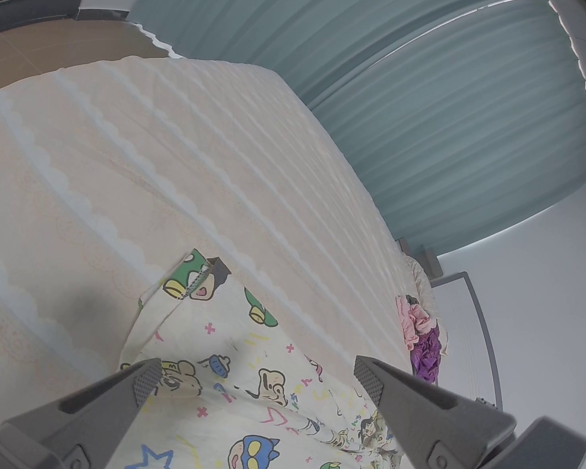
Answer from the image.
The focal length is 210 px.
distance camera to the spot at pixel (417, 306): 784 millimeters
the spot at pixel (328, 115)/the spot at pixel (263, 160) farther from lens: the spot at pixel (328, 115)
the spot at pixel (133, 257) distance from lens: 124 millimeters
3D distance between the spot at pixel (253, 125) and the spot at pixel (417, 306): 882 millimeters
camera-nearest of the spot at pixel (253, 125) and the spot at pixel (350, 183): the spot at pixel (253, 125)
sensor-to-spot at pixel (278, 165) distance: 403 millimeters
